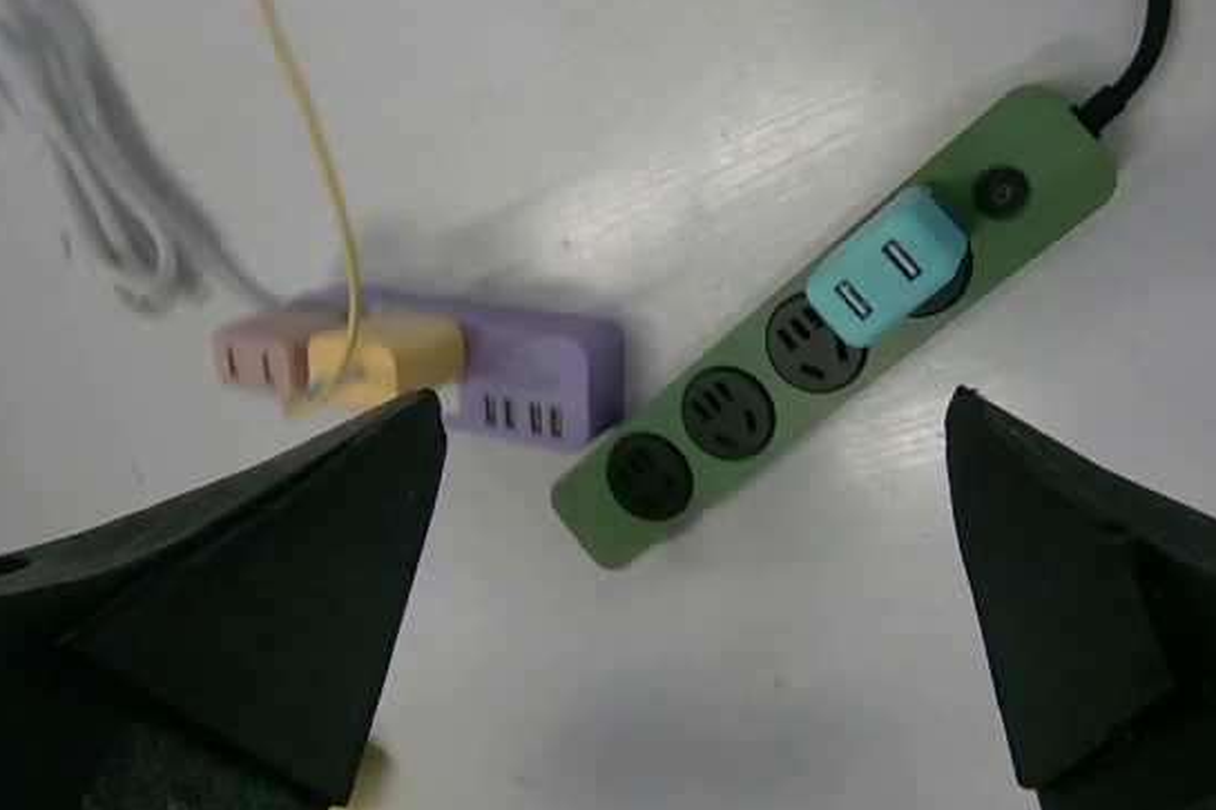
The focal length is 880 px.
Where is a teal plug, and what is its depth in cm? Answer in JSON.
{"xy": [904, 255], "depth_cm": 24.4}
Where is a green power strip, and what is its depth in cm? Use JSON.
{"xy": [1027, 172], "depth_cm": 27.2}
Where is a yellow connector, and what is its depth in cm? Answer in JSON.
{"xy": [407, 351], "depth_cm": 32.7}
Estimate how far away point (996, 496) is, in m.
0.12
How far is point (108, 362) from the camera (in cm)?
48.8
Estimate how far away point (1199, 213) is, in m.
0.28
